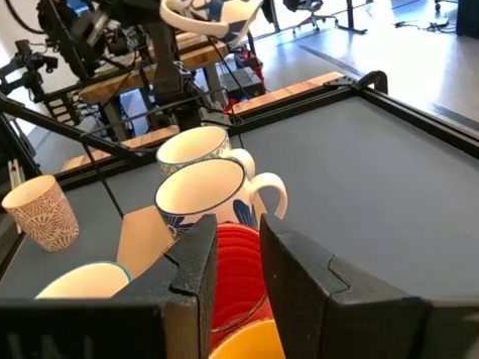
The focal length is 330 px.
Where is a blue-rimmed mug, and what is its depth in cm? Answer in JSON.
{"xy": [210, 188], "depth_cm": 31.4}
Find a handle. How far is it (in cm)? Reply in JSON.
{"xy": [266, 181], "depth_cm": 29.5}
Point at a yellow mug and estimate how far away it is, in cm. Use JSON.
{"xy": [252, 343], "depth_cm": 17.5}
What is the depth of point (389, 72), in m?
2.889
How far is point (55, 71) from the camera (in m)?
1.973
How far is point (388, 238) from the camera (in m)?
0.372
